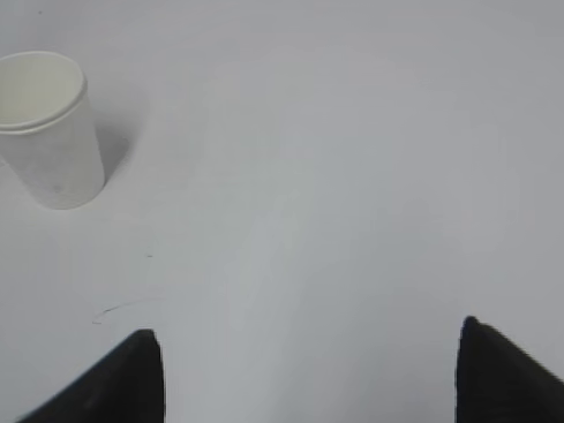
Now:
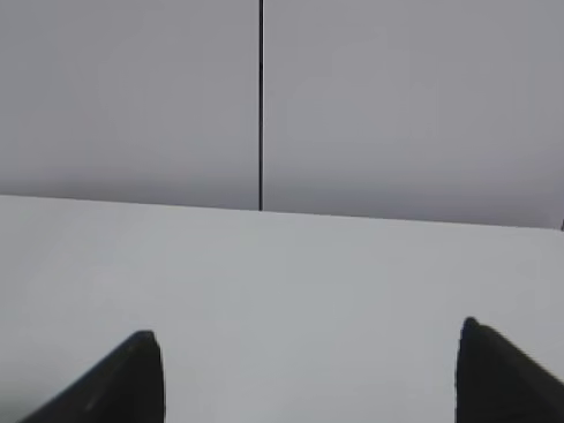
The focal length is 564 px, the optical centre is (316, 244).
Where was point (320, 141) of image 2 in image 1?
out of view
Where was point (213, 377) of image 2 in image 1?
[273, 110]
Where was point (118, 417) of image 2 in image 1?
on the gripper
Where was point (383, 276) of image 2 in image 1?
[436, 25]
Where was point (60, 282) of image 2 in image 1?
[125, 18]
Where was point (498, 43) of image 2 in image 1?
out of view
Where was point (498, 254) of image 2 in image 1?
[557, 6]
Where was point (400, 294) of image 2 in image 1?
[451, 43]
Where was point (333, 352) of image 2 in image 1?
[382, 94]
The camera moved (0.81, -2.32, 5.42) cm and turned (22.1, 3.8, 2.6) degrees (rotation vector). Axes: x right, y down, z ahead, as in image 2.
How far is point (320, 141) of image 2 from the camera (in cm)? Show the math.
Match in image 1: out of view, so can't triangulate
Depth ≈ 65.7 cm
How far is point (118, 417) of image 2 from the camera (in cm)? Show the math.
Match in image 1: it moves with the camera, so can't triangulate
Depth ≈ 9.4 cm
